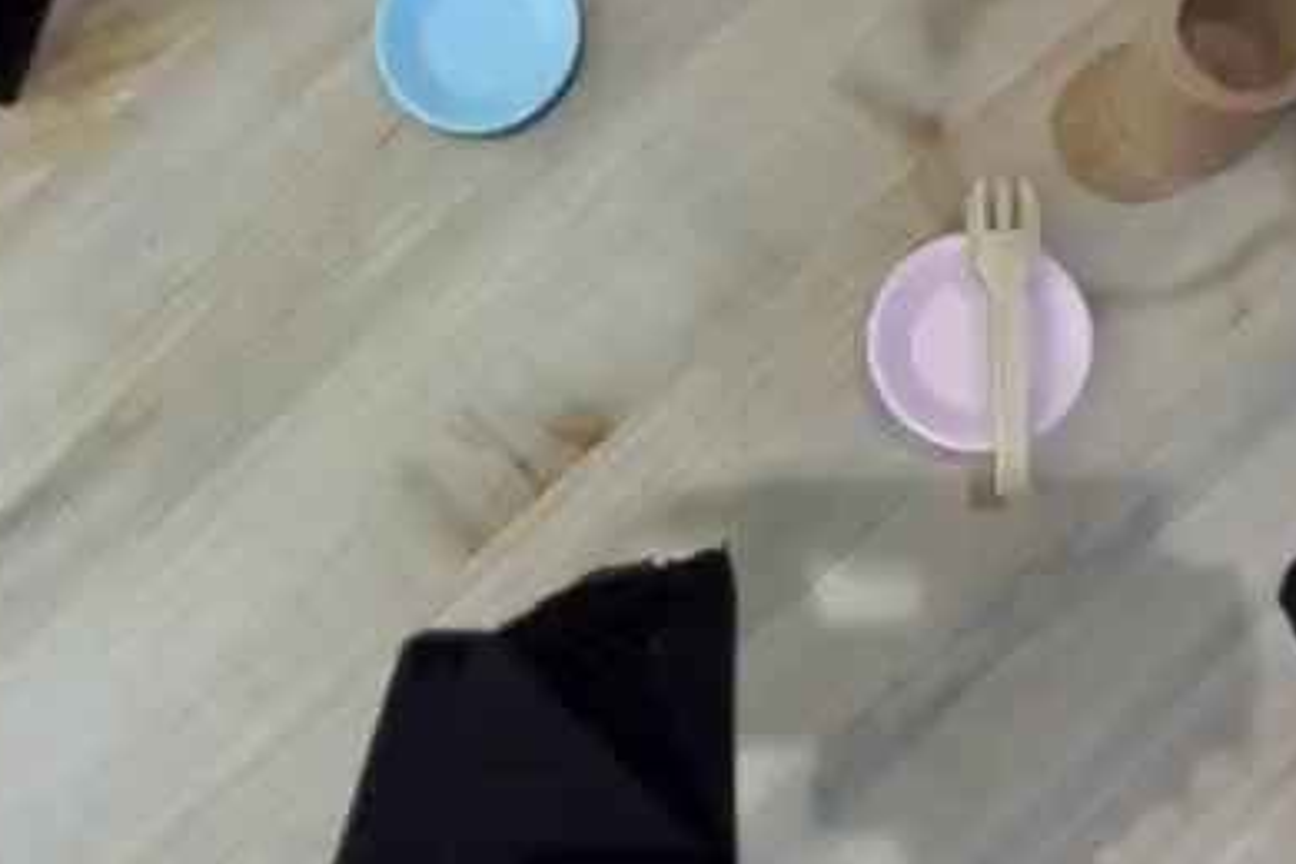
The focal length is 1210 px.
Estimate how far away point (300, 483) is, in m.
0.458
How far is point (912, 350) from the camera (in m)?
0.440
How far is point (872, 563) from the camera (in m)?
0.439
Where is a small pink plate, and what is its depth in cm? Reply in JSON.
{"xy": [928, 360], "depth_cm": 44.0}
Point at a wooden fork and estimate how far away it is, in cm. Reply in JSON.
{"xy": [1001, 201], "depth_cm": 44.2}
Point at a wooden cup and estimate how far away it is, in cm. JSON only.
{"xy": [1181, 101], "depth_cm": 39.4}
